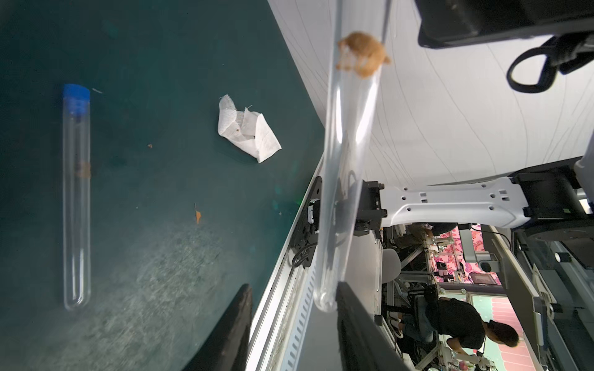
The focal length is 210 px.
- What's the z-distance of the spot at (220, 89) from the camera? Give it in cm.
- Maybe 30.5cm.
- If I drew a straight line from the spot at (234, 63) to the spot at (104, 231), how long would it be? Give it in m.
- I get 0.281m.
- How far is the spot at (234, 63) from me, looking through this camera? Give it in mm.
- Depth: 340mm.
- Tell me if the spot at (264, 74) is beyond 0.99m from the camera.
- Nope.
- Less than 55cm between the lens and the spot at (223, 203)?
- Yep.
